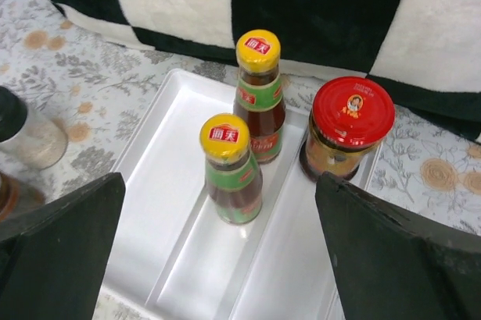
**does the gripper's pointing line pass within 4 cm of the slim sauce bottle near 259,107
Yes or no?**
No.

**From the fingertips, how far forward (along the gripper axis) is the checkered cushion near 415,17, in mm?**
188 mm.

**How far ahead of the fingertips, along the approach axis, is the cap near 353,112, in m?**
0.11 m.

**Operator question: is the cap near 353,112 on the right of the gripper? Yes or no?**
Yes.

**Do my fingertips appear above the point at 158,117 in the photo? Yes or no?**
No.

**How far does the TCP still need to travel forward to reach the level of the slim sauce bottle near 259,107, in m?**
0.13 m.

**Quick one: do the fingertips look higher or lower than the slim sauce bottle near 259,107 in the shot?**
Lower.

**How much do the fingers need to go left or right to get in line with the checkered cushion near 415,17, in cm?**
17 cm right.

